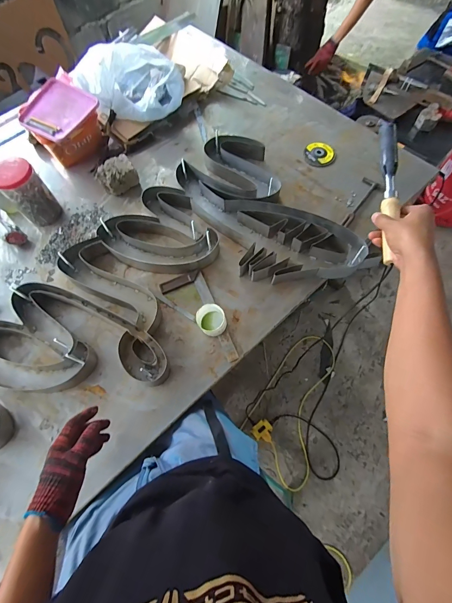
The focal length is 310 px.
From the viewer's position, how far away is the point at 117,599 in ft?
0.95

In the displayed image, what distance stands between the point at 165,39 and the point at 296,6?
2.824 feet

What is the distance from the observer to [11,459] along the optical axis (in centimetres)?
66.5

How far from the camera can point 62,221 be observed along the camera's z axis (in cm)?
90.4

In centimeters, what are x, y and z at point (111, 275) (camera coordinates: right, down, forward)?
(-30.4, -6.9, 81.9)

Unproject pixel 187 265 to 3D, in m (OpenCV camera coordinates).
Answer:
(-0.100, -0.095, 0.806)

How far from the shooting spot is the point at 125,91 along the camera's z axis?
1000mm

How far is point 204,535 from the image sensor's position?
34.9 cm

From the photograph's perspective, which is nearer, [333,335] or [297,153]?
[297,153]

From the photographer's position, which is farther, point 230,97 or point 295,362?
point 295,362

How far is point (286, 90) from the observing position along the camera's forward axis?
42.44 inches

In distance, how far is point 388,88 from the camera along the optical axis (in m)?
1.25

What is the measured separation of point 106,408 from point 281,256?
558 mm

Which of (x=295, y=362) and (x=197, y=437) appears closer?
(x=197, y=437)

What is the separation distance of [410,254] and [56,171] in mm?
1090

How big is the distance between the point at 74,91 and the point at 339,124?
0.83m

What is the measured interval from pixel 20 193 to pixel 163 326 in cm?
52.1

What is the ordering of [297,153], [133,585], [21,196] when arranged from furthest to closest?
[297,153], [21,196], [133,585]

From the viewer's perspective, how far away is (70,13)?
62.15 inches

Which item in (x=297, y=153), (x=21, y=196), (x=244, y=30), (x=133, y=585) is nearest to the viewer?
(x=133, y=585)

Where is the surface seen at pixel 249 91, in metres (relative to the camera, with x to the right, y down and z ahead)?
(0.085, -0.754, 1.083)

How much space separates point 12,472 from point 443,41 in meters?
2.37

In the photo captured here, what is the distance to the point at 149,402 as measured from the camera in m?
0.69
